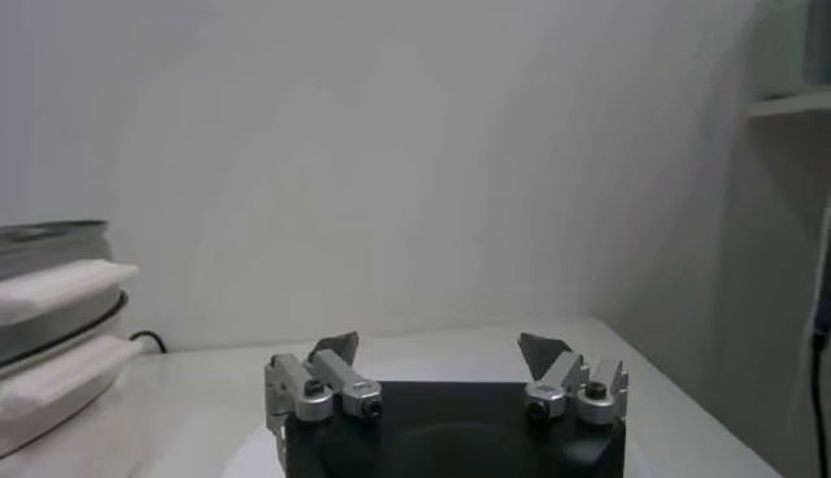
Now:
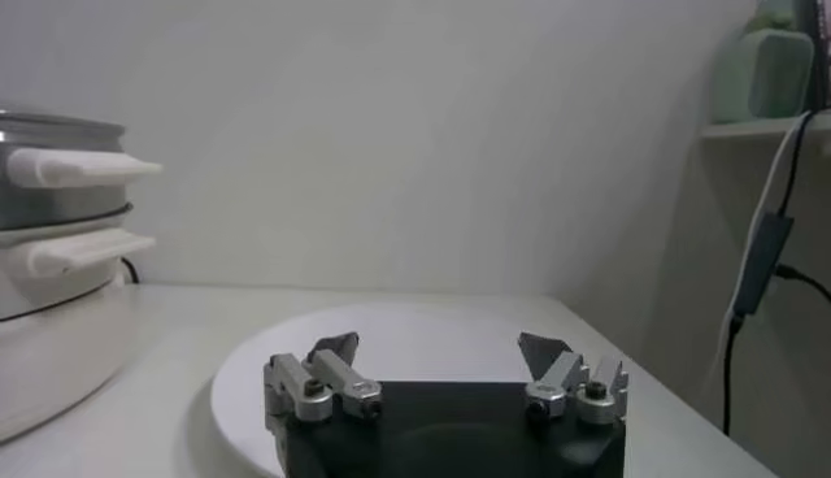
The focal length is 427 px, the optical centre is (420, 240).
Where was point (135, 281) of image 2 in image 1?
[163, 350]
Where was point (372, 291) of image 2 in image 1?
[397, 335]
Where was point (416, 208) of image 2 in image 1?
[432, 243]
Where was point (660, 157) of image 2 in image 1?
[700, 149]
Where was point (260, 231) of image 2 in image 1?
[275, 287]
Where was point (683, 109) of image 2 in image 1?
[721, 91]
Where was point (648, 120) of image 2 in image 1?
[680, 109]
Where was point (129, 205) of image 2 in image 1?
[123, 300]
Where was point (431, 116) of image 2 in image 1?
[435, 143]
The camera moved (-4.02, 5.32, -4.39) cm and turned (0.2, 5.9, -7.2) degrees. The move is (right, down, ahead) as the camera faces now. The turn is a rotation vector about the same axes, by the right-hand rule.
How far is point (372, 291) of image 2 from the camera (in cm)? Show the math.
Same point in image 1: (397, 335)
Lens distortion: small
Corrected for the turn = (397, 335) rotated by (-0.2, -5.9, 7.2) degrees = (341, 331)
Parallax in y = 331 - 291 = 40 px
Pixels from centre = 331 - 240 = 91 px
Depth = (focal length * move down - pixels from centre * move ahead) / parallax = (427 * 5.32 - 91 * (-4.39)) / 40 = (2271.64 - (-399.49)) / 40 = 2671.13 / 40 = 66.8 cm
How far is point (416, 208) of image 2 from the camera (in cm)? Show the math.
Same point in image 1: (432, 243)
Lens distortion: small
Corrected for the turn = (432, 243) rotated by (-0.2, -5.9, 7.2) degrees = (388, 243)
Parallax in y = 243 - 208 = 35 px
Pixels from centre = 243 - 240 = 3 px
Depth = (focal length * move down - pixels from centre * move ahead) / parallax = (427 * 5.32 - 3 * (-4.39)) / 35 = (2271.64 - (-13.17)) / 35 = 2284.81 / 35 = 65.3 cm
